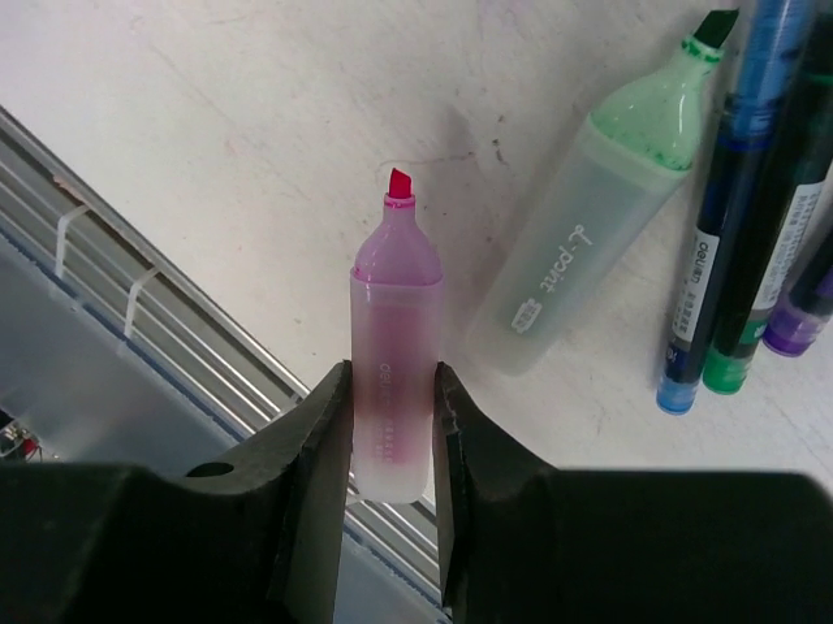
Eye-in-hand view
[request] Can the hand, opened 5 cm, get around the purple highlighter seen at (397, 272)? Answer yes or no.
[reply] Yes
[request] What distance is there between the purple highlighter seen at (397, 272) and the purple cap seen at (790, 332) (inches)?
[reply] 3.5 in
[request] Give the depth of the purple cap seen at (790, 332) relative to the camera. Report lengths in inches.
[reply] 4.4 in
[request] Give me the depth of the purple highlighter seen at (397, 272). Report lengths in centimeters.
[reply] 12.0 cm
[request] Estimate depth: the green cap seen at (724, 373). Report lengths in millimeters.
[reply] 126 mm
